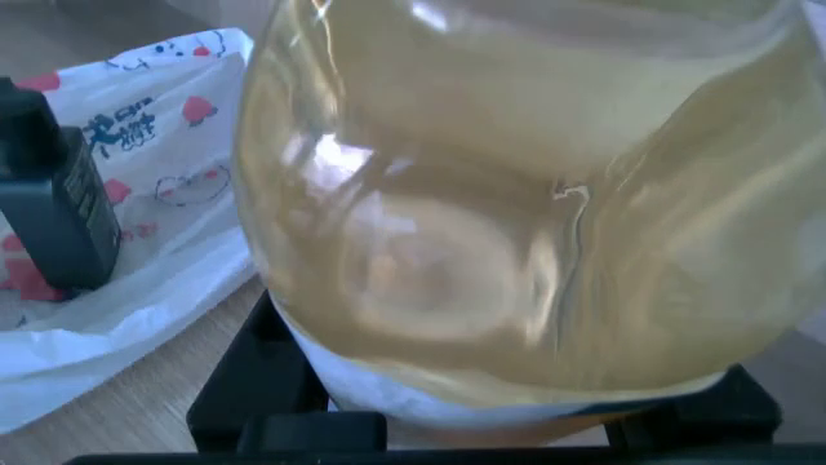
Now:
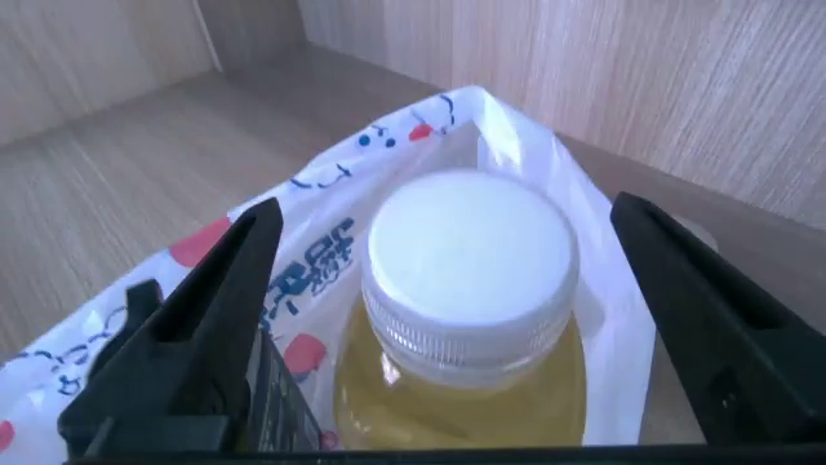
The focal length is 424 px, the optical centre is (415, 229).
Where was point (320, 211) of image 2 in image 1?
[125, 83]
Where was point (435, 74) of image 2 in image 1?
[255, 38]
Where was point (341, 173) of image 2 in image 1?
[140, 64]
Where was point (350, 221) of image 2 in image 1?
[150, 100]
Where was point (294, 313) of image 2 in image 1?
[107, 158]
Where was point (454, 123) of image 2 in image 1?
[225, 51]
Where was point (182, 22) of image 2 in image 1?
out of view
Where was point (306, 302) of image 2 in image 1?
[117, 154]
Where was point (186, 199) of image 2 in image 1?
hidden
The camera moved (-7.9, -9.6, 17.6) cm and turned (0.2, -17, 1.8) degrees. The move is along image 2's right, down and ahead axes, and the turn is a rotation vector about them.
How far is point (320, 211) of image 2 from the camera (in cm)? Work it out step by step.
Match in image 1: (125, 83)
Lens distortion: small
Without the rotation = (125, 83) rotated by (-0.2, 17, -1.8) degrees = (279, 111)
Parallax in y = 111 − 211 = -100 px
Pixels from centre = 111 − 229 = -118 px
Depth = (focal length × move down − pixels from centre × move ahead) / parallax = (424 × (-9.6) − (-118) × 17.6) / (-100) = (-4070.4 − (-2076.8)) / (-100) = -1993.6 / (-100) = 19.9 cm
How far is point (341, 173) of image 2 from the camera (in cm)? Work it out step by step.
Match in image 1: (140, 64)
Lens distortion: small
Without the rotation = (140, 64) rotated by (-0.2, 17, -1.8) degrees = (290, 93)
Parallax in y = 93 − 173 = -80 px
Pixels from centre = 93 − 229 = -136 px
Depth = (focal length × move down − pixels from centre × move ahead) / parallax = (424 × (-9.6) − (-136) × 17.6) / (-80) = (-4070.4 − (-2393.6)) / (-80) = -1676.8 / (-80) = 21.0 cm
